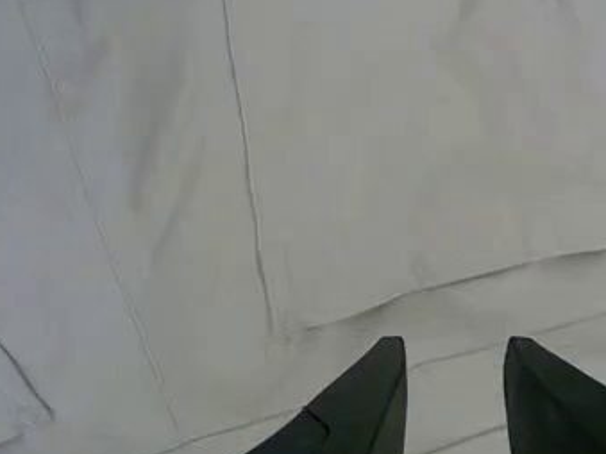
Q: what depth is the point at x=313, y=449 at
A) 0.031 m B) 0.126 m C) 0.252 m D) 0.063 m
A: D) 0.063 m
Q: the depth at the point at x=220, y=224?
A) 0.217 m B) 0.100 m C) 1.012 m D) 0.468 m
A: A) 0.217 m
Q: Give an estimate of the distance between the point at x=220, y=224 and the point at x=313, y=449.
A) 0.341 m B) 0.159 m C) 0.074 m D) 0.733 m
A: B) 0.159 m
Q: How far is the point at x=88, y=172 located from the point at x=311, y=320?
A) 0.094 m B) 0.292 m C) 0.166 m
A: A) 0.094 m
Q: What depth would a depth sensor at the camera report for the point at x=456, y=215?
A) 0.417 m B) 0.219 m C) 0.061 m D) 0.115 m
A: B) 0.219 m
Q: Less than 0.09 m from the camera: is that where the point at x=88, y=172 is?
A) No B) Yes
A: A) No
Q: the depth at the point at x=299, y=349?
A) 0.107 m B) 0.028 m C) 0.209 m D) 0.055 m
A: C) 0.209 m
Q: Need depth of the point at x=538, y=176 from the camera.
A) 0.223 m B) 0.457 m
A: A) 0.223 m
